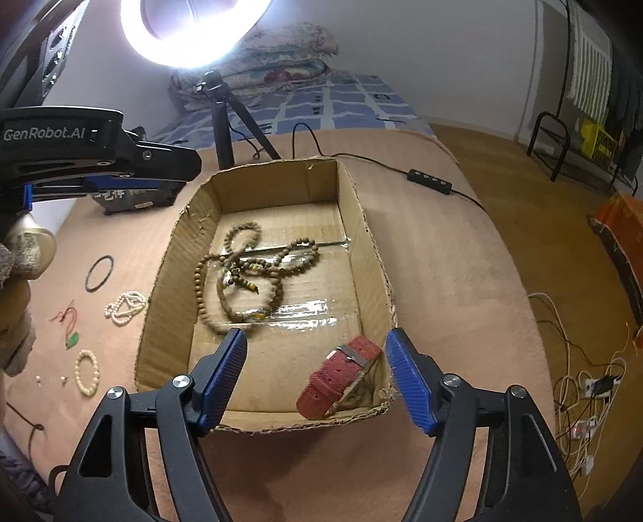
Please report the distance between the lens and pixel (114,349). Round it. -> 0.20 m
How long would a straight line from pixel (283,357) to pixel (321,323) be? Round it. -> 0.04 m
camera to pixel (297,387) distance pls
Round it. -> 0.17 m
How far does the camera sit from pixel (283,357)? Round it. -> 0.19 m
